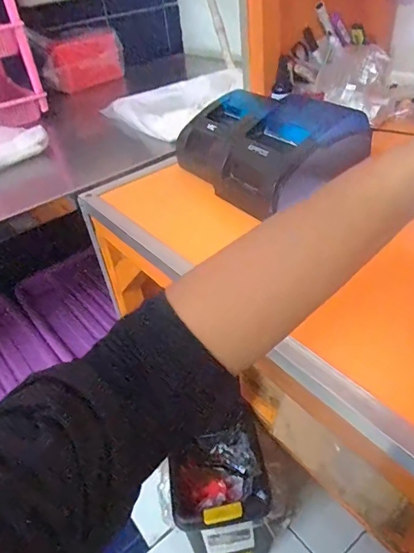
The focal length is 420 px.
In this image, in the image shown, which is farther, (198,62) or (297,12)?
(198,62)

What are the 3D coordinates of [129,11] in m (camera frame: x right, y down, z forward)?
(-0.246, -0.841, 1.351)

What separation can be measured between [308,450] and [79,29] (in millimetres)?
1265

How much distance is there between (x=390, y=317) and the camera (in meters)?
0.467

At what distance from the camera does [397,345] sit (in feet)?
1.523

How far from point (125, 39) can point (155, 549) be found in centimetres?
145.2

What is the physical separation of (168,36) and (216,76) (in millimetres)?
606

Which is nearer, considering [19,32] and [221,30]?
[19,32]

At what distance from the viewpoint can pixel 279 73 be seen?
2.388ft

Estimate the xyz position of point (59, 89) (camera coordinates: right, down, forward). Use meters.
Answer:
(-0.421, -0.533, 1.213)

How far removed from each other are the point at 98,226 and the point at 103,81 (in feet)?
2.699

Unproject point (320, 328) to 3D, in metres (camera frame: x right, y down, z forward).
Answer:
(0.129, 0.059, 0.483)

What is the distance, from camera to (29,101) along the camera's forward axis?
3.384 feet

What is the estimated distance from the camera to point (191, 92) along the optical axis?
0.994 meters

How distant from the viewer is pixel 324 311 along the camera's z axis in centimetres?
48.3

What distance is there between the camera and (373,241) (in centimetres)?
27.0

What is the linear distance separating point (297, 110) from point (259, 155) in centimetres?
8.7

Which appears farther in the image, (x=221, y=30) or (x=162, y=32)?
(x=162, y=32)

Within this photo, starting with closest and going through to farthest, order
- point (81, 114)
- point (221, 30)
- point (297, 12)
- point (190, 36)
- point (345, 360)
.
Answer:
1. point (345, 360)
2. point (297, 12)
3. point (221, 30)
4. point (81, 114)
5. point (190, 36)

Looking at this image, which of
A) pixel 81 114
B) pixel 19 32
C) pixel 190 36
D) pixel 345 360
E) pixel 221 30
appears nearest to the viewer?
pixel 345 360

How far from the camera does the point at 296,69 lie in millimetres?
745

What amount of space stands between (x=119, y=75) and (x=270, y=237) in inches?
50.95

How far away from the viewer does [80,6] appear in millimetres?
1214
